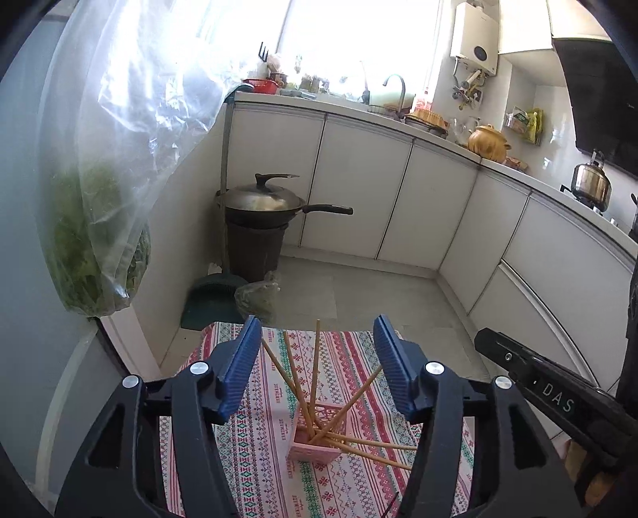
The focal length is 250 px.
[request] For this image, determine the depth of the spot at pixel 491,102. (Unit: meters) A rough figure will do.
[reply] Somewhere near 1.12 m.
[request] For this image, determine the depth of the spot at pixel 448,119. (Unit: meters) A rough figure will do.
[reply] Somewhere near 1.33 m.
[request] For this image, determine the depth of the spot at pixel 356,450. (Unit: meters) A rough figure will do.
[reply] Somewhere near 0.23 m.
[request] For this image, determine the depth of the spot at pixel 391,181. (Unit: meters) A rough figure will do.
[reply] Somewhere near 1.06 m.
[request] For this image, determine the depth of the spot at pixel 349,469. (Unit: meters) A rough figure will do.
[reply] Somewhere near 0.29 m.
